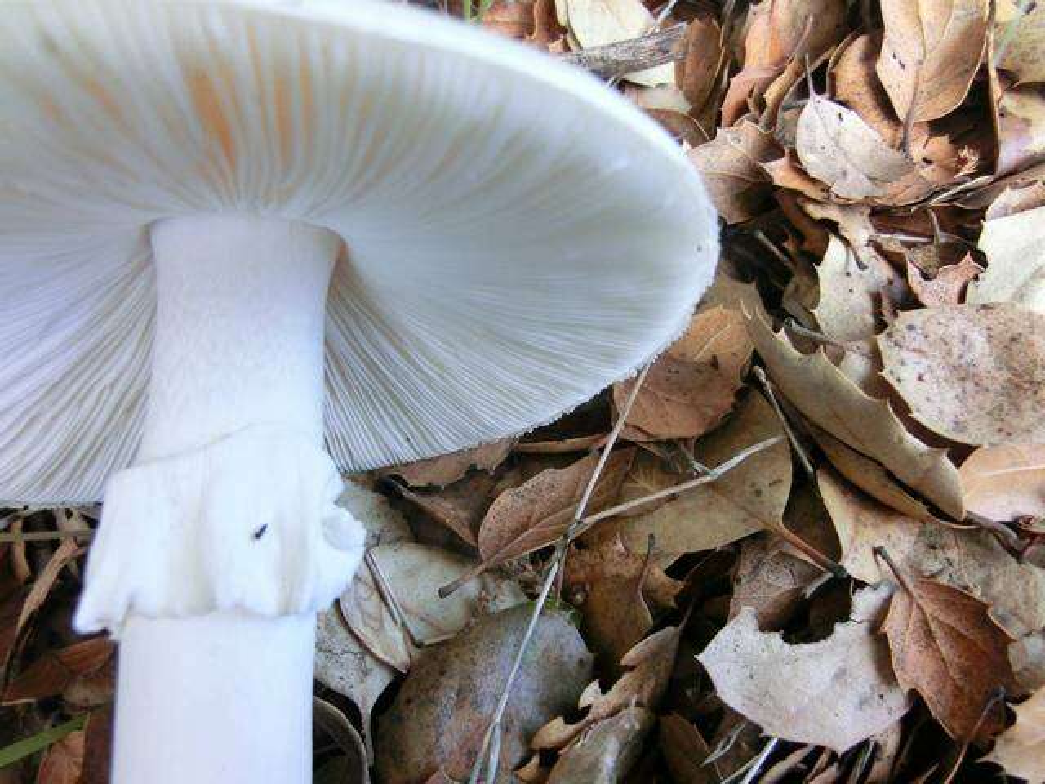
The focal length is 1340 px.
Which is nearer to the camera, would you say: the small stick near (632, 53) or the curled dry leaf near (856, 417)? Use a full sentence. In this photo, of the small stick near (632, 53) and the curled dry leaf near (856, 417), the one closer to the camera is the curled dry leaf.
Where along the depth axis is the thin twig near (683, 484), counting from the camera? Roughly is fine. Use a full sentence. From where the picture was taken, the thin twig near (683, 484) is about 251mm away.
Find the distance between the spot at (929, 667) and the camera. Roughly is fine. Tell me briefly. The spot at (929, 667) is at a depth of 227mm.
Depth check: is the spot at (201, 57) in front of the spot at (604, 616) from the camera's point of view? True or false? true
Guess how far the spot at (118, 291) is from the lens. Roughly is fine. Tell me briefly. From the lens, the spot at (118, 291) is about 222mm away.
